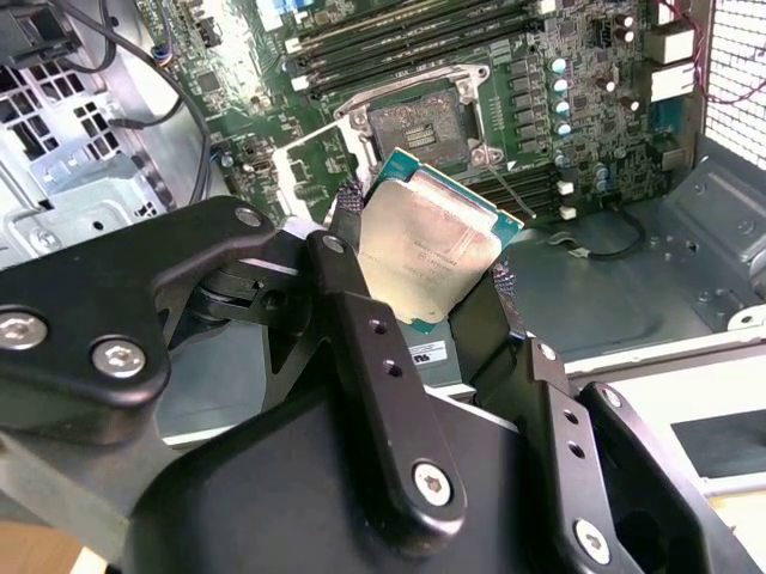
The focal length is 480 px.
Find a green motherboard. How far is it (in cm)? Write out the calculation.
Position in the image: (517, 92)
Edge pixels: (205, 111), (678, 111)
Span in pixels = 678 − 205 = 473 px
Physical span ≈ 30.4 cm
Depth = focal length × physical span ÷ span in pixels = 480 × 30.4 ÷ 473 = 30.8 cm
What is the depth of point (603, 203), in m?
0.343
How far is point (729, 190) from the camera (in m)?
0.250
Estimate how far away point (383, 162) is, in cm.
32.8
